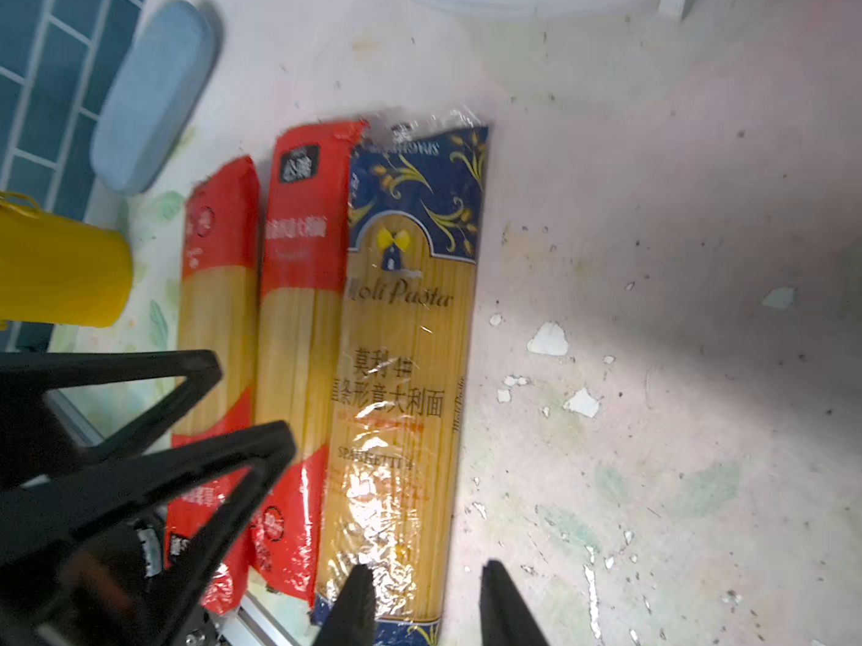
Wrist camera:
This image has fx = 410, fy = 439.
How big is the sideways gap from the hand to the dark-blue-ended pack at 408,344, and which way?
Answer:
left: 4 mm
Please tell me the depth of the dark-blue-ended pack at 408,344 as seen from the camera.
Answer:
231 mm
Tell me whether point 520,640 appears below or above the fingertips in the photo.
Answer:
below
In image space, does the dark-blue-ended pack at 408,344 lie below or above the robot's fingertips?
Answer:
above
